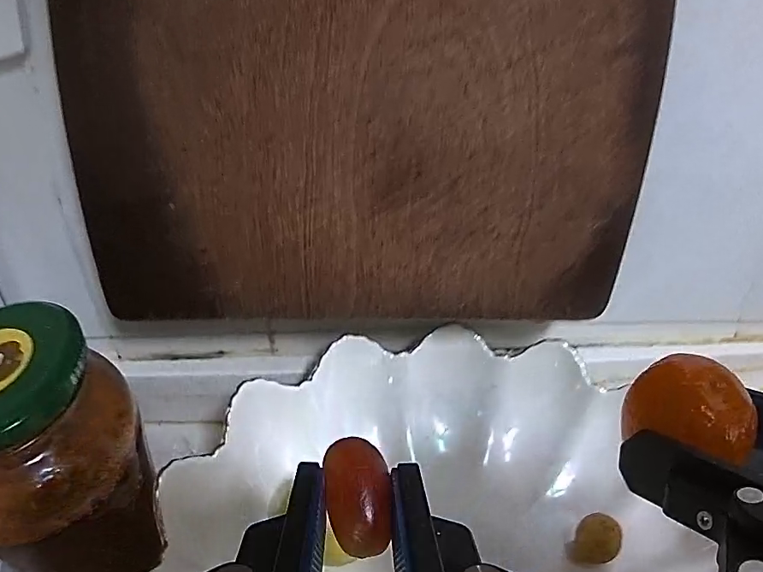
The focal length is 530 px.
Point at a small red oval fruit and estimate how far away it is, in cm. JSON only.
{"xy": [356, 504], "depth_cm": 10.9}
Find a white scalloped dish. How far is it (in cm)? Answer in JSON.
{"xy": [447, 396], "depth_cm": 29.9}
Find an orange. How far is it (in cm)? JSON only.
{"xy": [689, 407], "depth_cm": 12.2}
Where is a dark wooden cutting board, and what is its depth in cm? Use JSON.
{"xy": [363, 38], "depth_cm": 17.9}
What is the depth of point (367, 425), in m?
0.289
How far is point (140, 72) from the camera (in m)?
0.181
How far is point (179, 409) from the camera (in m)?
0.324
